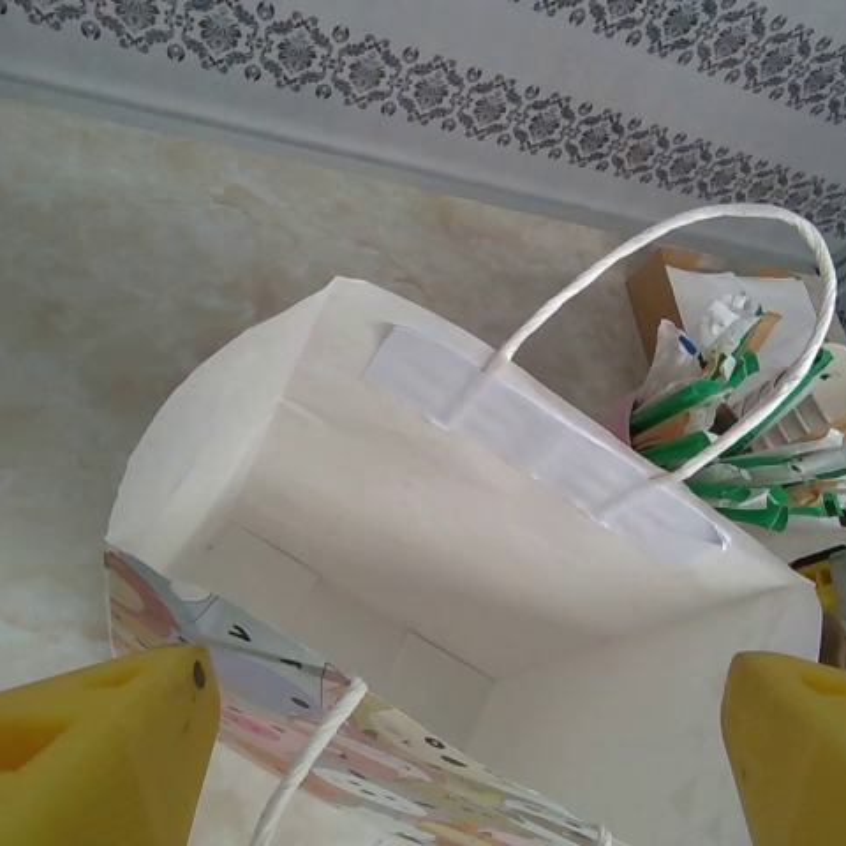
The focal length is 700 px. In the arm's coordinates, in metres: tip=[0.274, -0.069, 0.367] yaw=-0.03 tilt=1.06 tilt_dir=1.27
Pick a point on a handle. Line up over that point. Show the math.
Handle: pixel (737, 210)
Spot straight below the gripper: (321, 741)
Gap right in the picture ~ 0.106 m
Gap up in the picture ~ 0.162 m
Picture right, in the arm's axes = (cos(yaw), sin(yaw)) = (cos(-0.03), sin(-0.03)) = (1.000, -0.030)
Picture up, in the arm's axes = (-sin(yaw), cos(yaw)) = (0.030, 1.000)
Move = gap right * picture right + gap up * picture up = 0.106 * (1.000, -0.030) + 0.162 * (0.030, 1.000) = (0.111, 0.159) m
Goal = tip + move = (0.274, -0.069) + (0.111, 0.159) = (0.385, 0.090) m
Distance to move = sqrt(0.111**2 + 0.159**2) = 0.194 m
Lined up before moving (within 0.02 m)? 0.194 >= 0.02, so no
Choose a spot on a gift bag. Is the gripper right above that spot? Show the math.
Gift bag: pixel (358, 501)
Spot straight below the gripper: (321, 741)
Gap right in the picture ~ 0.046 m
Gap up in the picture ~ 0.131 m
Picture right, in the arm's axes = (cos(yaw), sin(yaw)) = (cos(-0.03), sin(-0.03)) = (1.000, -0.030)
Picture up, in the arm's axes = (-sin(yaw), cos(yaw)) = (0.030, 1.000)
Move = gap right * picture right + gap up * picture up = 0.046 * (1.000, -0.030) + 0.131 * (0.030, 1.000) = (0.050, 0.130) m
Goal = tip + move = (0.274, -0.069) + (0.050, 0.130) = (0.324, 0.061) m
Distance to move = sqrt(0.050**2 + 0.130**2) = 0.139 m
Lined up (within 0.02 m)? 0.139 >= 0.02, so no
